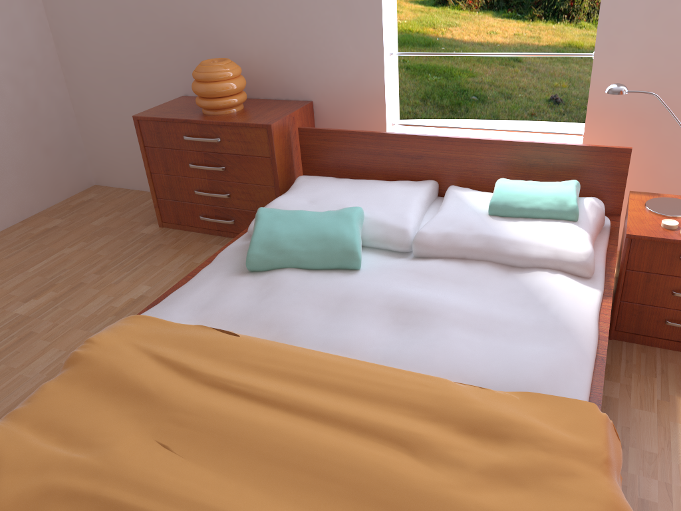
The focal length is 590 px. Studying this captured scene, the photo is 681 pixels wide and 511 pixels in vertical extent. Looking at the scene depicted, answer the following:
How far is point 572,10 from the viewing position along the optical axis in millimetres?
4141

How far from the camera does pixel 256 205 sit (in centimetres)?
290

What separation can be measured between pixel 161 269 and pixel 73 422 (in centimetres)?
142

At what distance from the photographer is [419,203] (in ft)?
7.82

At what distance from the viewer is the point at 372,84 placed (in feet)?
9.15

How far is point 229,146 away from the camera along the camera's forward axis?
280 centimetres

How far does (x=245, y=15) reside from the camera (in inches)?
114

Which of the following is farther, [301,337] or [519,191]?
[519,191]

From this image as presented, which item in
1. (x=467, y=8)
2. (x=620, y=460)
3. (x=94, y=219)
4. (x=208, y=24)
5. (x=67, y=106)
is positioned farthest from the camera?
(x=467, y=8)

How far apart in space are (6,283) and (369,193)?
1791 mm

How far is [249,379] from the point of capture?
5.05ft

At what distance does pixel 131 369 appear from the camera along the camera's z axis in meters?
1.60

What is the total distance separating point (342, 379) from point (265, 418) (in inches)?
8.6

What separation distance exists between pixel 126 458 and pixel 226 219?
1.81 m

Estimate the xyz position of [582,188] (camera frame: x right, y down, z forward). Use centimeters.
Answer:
(97, -27, 236)

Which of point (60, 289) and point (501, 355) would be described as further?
point (60, 289)

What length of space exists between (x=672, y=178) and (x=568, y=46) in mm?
2192

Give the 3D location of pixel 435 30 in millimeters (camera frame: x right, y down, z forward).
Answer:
(723, -1716, 4497)

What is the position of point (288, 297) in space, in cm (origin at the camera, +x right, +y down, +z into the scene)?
(-17, 14, 192)

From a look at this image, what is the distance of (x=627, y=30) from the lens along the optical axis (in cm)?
226

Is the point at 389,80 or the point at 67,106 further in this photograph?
the point at 67,106

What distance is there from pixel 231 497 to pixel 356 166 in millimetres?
1792

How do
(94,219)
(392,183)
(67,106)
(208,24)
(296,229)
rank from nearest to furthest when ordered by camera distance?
(296,229) → (392,183) → (208,24) → (94,219) → (67,106)
